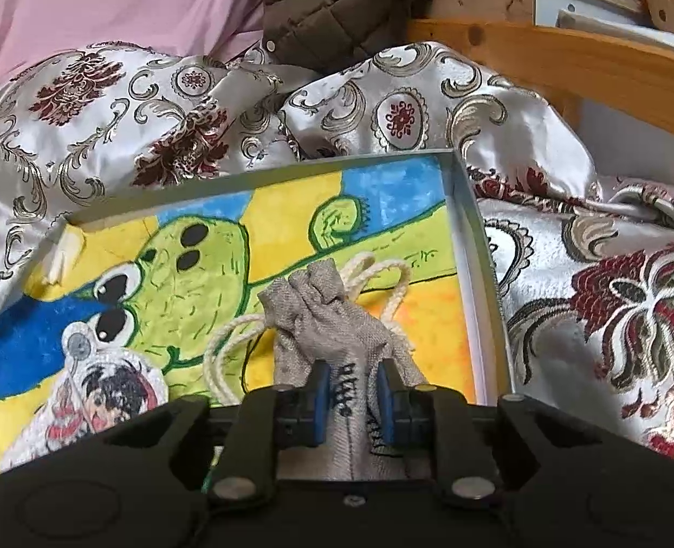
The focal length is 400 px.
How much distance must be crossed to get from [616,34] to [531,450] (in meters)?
0.349

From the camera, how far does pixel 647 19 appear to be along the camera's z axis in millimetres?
348

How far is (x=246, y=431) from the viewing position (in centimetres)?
7.4

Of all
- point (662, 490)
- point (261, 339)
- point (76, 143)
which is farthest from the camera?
point (76, 143)

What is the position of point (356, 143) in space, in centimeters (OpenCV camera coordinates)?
(1.9, -13.1, 39.2)

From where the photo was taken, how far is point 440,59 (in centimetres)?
36.4

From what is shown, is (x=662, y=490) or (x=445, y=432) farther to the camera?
(x=445, y=432)

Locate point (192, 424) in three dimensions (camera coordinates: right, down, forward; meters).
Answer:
(-0.030, 0.030, 0.075)

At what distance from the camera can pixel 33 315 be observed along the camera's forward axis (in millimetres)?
255

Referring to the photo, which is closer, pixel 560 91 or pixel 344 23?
pixel 560 91

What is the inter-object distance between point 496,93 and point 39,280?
0.429 m

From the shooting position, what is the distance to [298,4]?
1.825 feet

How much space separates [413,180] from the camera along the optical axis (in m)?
0.248

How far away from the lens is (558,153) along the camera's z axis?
0.260 metres

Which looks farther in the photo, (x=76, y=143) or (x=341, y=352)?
(x=76, y=143)

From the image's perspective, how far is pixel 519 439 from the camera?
0.222ft

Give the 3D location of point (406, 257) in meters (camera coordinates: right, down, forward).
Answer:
(0.035, -0.009, 0.205)

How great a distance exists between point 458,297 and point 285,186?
0.157m

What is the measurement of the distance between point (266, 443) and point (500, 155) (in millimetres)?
302

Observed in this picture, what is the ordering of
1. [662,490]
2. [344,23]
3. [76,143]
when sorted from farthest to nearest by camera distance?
[344,23] → [76,143] → [662,490]

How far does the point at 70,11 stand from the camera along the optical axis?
2.144 ft

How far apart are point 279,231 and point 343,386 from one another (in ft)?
0.507

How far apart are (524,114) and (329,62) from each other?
0.392 meters
